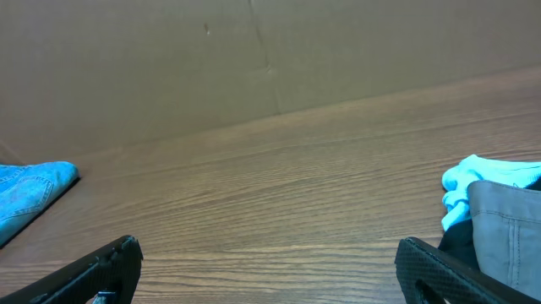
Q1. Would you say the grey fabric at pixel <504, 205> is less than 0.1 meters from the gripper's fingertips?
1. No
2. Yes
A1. 1

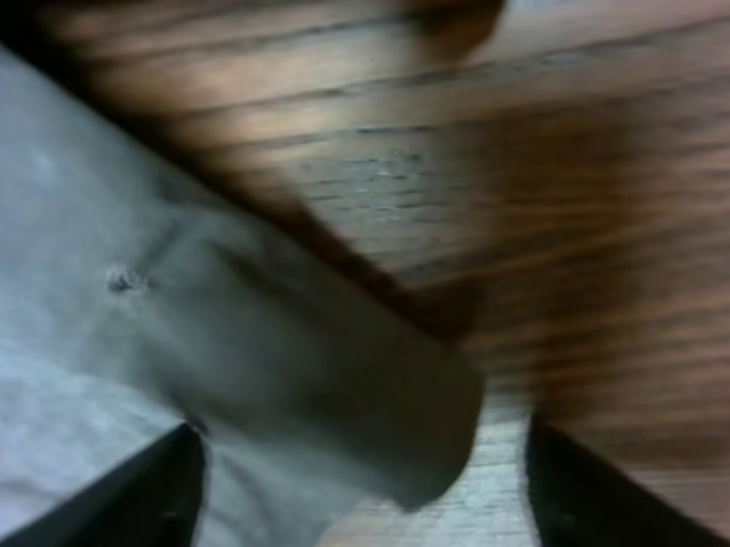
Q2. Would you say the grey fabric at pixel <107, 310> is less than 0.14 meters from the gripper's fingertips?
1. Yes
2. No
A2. 1

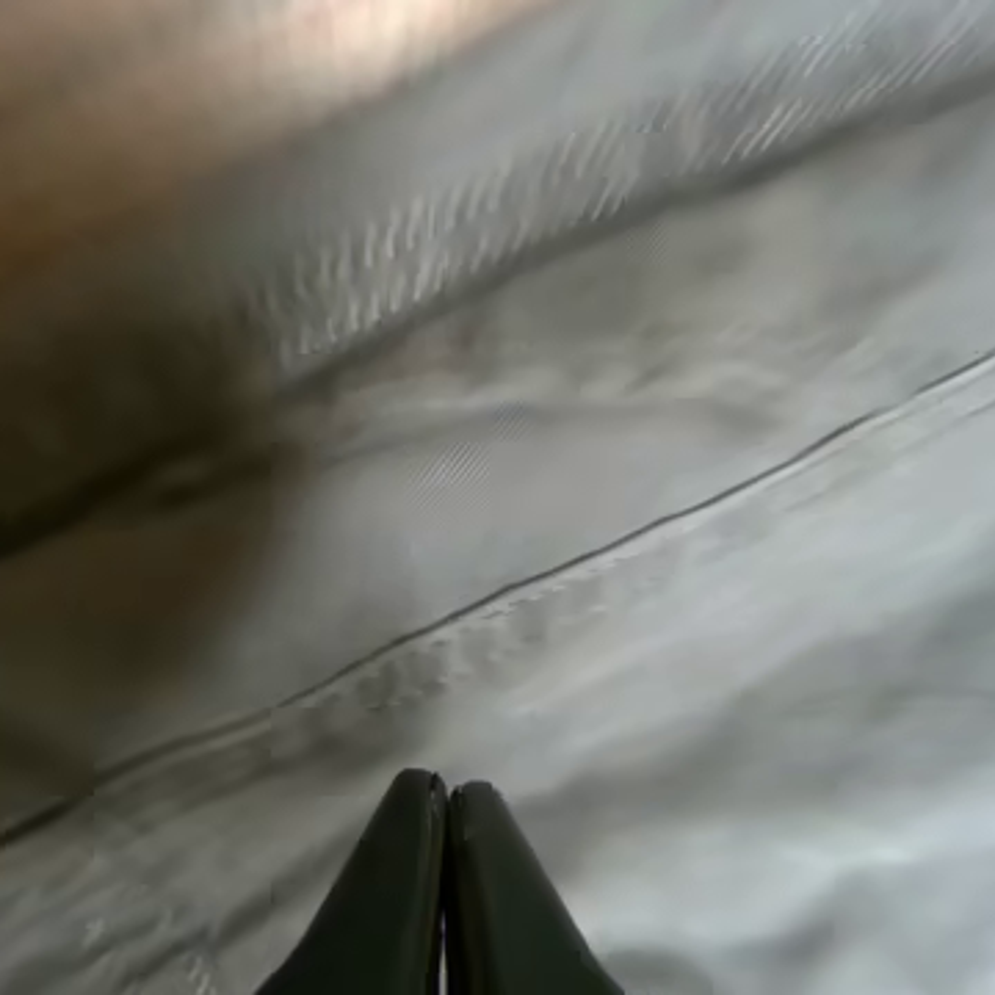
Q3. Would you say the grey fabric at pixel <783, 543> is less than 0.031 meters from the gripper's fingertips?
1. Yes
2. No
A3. 2

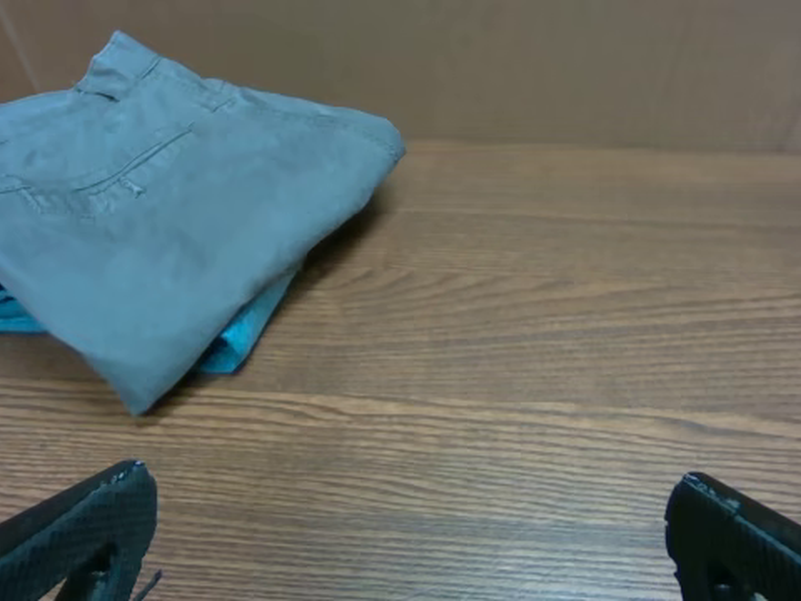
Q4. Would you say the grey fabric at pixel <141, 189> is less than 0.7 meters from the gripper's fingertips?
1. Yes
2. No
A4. 1

